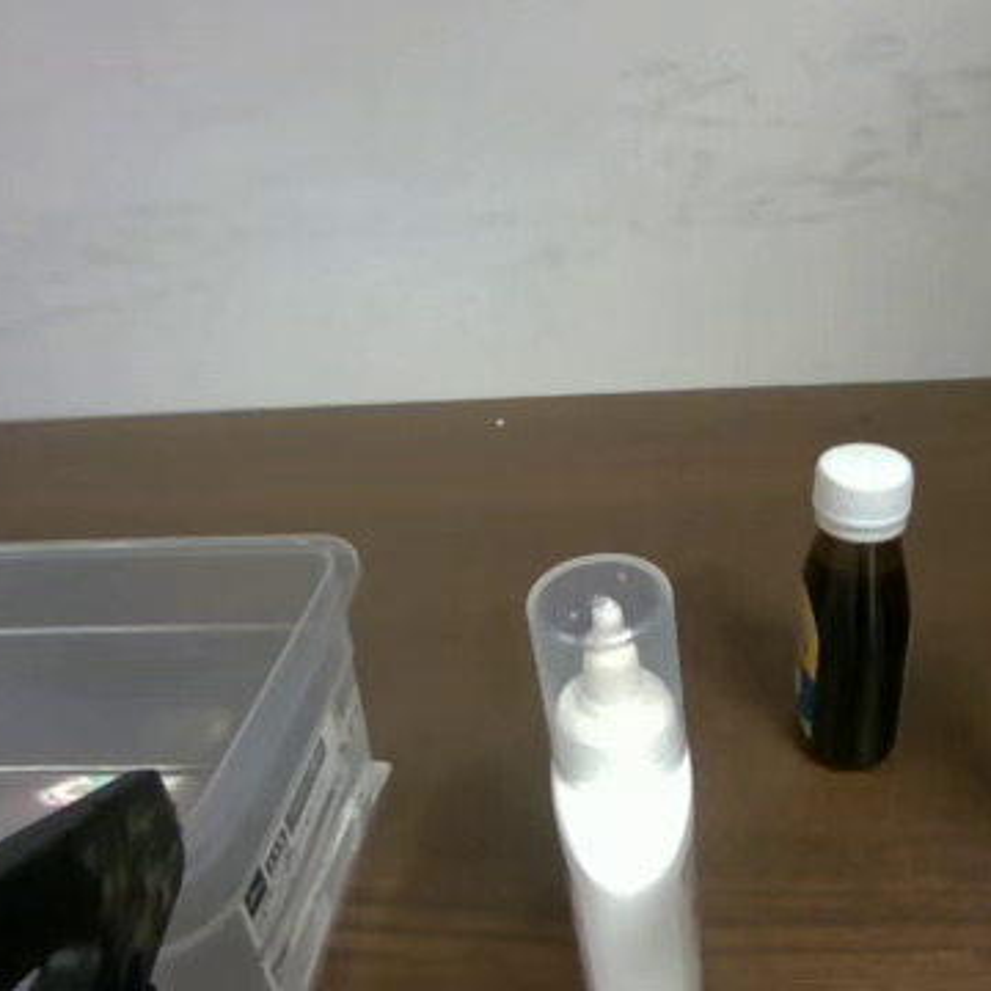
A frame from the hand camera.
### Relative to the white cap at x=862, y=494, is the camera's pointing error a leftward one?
Yes.

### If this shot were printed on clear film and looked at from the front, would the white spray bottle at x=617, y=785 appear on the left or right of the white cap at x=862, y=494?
Left.

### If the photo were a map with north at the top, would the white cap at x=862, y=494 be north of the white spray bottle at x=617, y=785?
Yes.

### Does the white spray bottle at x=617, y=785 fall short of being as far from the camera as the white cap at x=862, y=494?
Yes.

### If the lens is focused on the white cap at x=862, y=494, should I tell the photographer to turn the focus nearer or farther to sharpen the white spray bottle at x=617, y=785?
Nearer.

